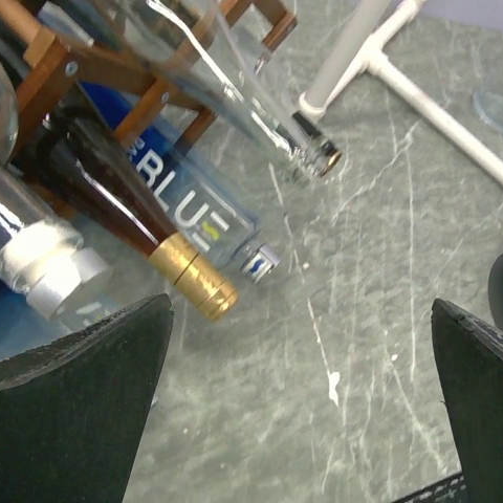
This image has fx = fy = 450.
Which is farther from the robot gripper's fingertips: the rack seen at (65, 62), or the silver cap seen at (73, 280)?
the rack
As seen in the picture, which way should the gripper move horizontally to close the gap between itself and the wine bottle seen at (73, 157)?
left
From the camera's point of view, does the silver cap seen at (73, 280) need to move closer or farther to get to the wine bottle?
farther
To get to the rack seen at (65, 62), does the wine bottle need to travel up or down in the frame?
up
